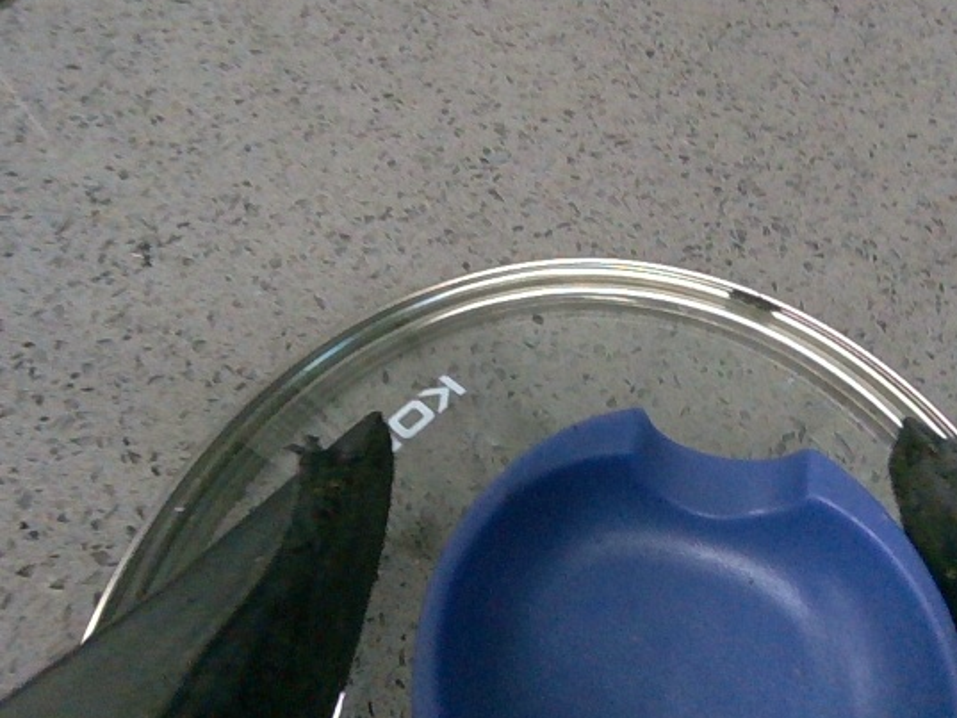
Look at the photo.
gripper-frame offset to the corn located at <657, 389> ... can't see any corn
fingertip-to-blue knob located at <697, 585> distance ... 2.5 cm
